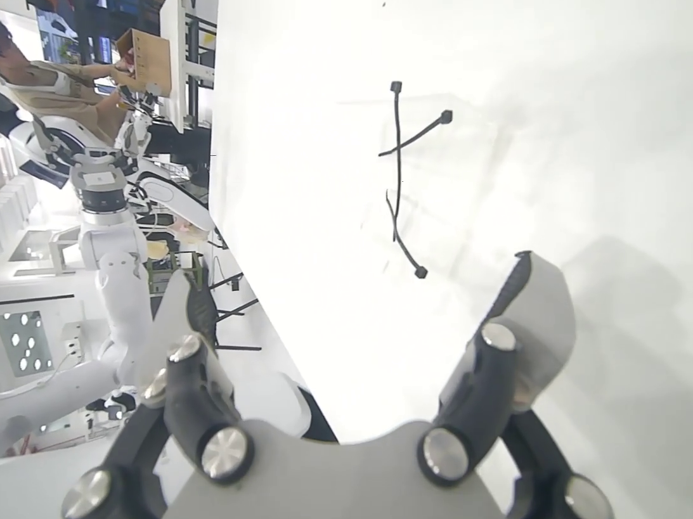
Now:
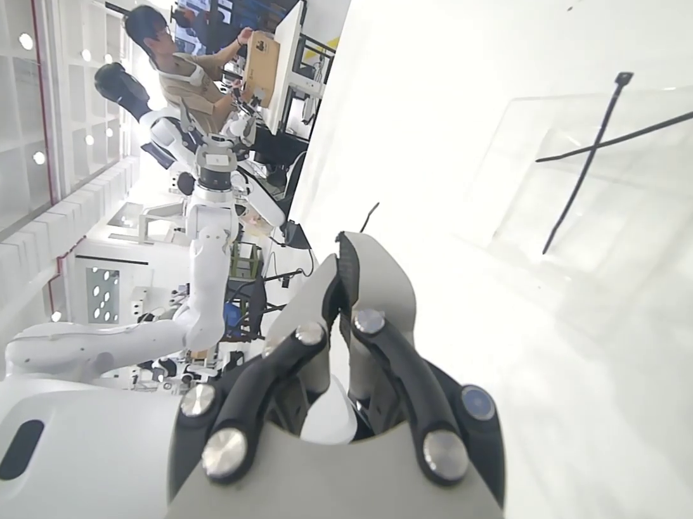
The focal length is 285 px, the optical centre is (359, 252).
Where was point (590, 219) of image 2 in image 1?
[419, 205]
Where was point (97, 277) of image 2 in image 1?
[12, 324]
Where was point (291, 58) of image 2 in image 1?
[181, 46]
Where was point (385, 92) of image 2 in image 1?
[265, 86]
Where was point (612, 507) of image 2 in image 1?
hidden
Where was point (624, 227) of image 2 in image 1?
[439, 210]
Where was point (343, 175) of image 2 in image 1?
[246, 176]
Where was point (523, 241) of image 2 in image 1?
[382, 229]
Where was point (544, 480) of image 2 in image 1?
hidden
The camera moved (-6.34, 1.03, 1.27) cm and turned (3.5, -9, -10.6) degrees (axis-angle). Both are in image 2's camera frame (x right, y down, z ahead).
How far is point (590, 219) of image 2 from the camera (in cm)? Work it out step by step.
In image 1: (419, 205)
Lens distortion: small
Without the rotation = (419, 205) rotated by (-3.5, 9, 10.6) degrees = (473, 237)
Disparity in x = 473 - 590 = -117 px
Pixels from centre = 473 - 359 = 114 px
Depth = (focal length * move right - pixels from centre * move ahead) / disparity = (285 * (-6.34) - 114 * 1.27) / (-117) = (-1806.9 - 144.78) / (-117) = -1951.68 / (-117) = 16.7 cm
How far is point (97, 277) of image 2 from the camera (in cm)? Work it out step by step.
In image 1: (12, 324)
Lens distortion: small
Without the rotation = (12, 324) rotated by (-3.5, 9, 10.6) degrees = (96, 278)
Disparity in x = 96 - 97 = -1 px, too small to triangulate
Estimated depth ≈ 414.1 cm
